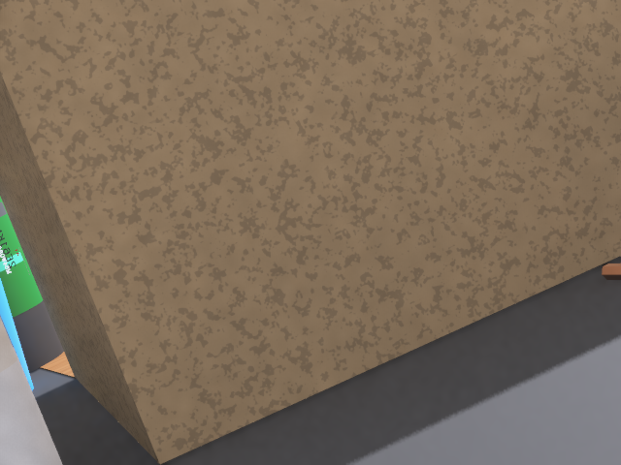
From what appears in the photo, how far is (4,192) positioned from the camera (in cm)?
84.2

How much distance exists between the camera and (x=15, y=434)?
56.6 cm

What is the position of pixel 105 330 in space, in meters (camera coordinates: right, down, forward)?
(-0.088, 0.042, 0.610)

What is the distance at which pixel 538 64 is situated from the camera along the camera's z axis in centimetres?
66.2

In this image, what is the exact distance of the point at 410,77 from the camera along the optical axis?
64.4cm

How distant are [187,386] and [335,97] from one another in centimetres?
14.4

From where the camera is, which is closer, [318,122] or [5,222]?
[318,122]

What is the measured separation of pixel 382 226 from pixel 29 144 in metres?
0.161

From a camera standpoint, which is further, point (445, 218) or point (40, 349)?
point (40, 349)

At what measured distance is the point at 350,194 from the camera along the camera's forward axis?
2.092 ft

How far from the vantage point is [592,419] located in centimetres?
47.1

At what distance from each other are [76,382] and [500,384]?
0.409m

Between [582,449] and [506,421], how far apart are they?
57mm

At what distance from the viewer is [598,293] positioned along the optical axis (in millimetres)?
629

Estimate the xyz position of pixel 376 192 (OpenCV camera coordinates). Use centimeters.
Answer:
(3.0, -1.8, 64.1)

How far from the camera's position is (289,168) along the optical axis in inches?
24.78

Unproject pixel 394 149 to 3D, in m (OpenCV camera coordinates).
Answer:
(0.038, -0.038, 0.643)

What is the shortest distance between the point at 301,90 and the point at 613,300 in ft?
0.538

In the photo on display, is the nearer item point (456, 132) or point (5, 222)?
point (456, 132)

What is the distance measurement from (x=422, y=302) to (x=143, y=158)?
144mm

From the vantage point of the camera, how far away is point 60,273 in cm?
70.4
